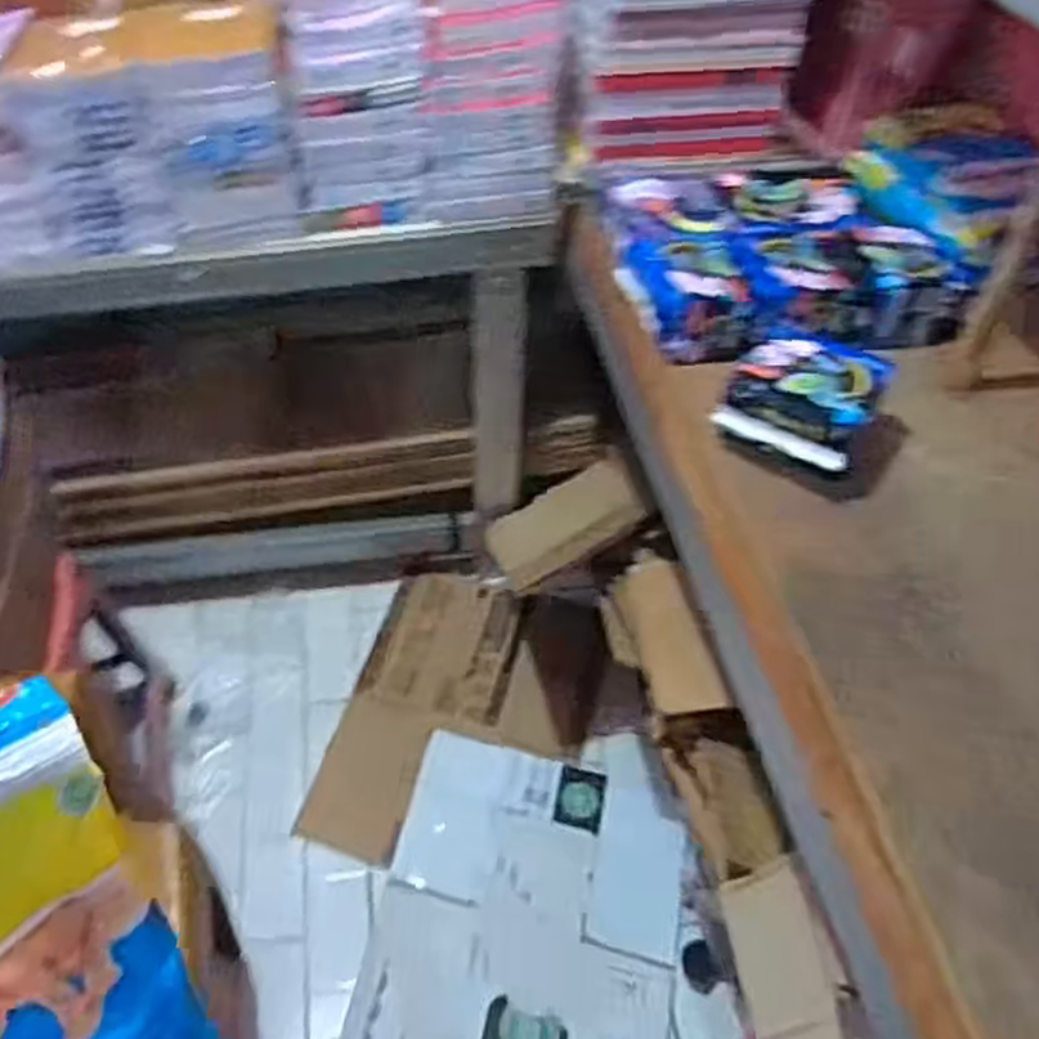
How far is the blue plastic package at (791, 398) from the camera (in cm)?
86.9
